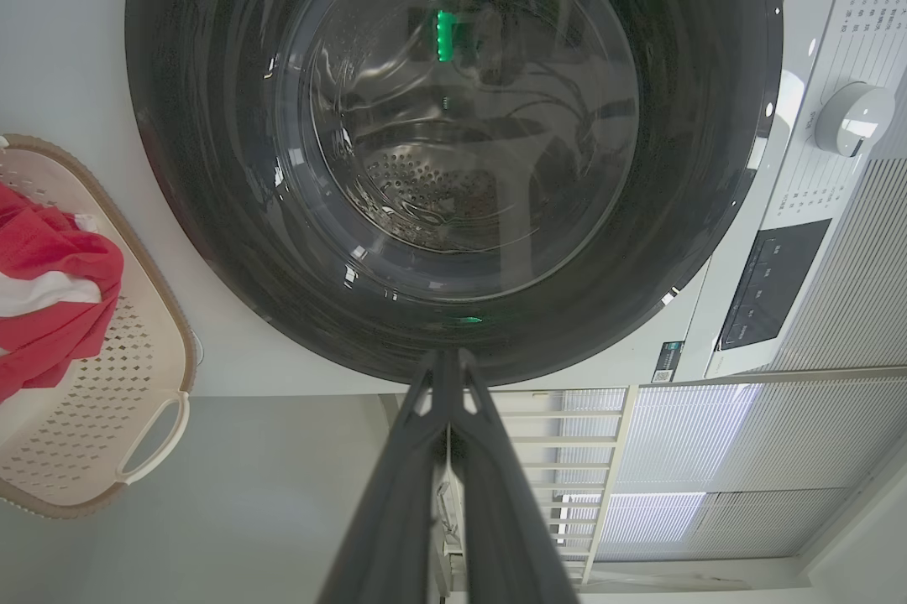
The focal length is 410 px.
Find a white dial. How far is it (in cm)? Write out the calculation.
Position in the image: (859, 110)
Opposite edges: (843, 155), (865, 83)
Apparent size = sqrt((865 - 843)**2 + (155 - 83)**2) = 75 px
True size ~ 5.5 cm
Distance from the camera = focal length * true size / apparent size = 410 * 5.5 / 75 = 30.1 cm
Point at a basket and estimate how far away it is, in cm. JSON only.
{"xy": [38, 455], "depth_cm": 35.7}
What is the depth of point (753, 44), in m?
0.250
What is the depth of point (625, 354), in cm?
45.8
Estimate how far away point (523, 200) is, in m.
0.387
